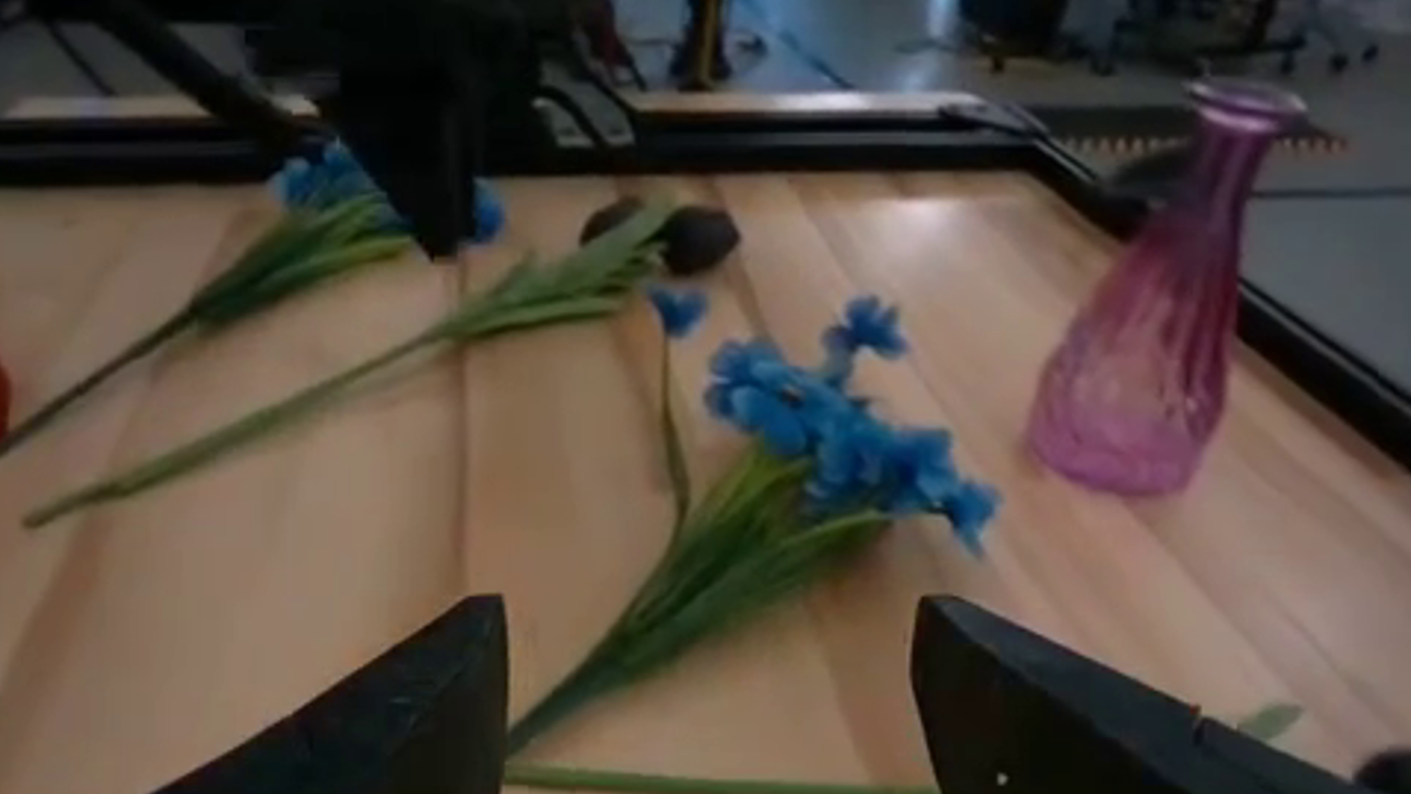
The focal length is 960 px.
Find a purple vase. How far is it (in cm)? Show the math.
Position in the image: (1132, 391)
Edges: (1086, 484), (1283, 91)
Size in pixels = √((1283 - 1086)² + (484 - 91)²) = 440 px
Real size ≈ 15.0 cm
Distance from the camera = focal length × real size / size in pixels = 960 × 15.0 / 440 = 32.7 cm
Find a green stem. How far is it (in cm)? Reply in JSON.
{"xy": [553, 777], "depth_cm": 26.5}
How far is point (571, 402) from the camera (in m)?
0.415
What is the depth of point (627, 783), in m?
0.264
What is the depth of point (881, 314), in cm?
35.8
